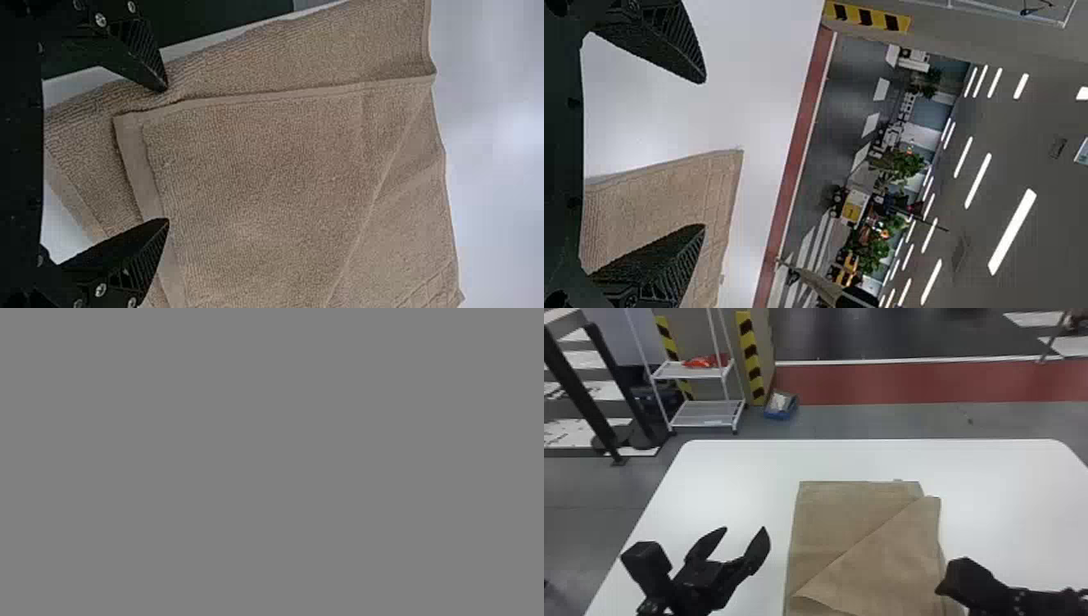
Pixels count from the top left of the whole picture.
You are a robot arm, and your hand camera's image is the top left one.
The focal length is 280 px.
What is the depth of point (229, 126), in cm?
21.7
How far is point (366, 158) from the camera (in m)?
0.28
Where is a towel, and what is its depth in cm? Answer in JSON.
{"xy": [270, 185], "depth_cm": 23.9}
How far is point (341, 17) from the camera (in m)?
0.24
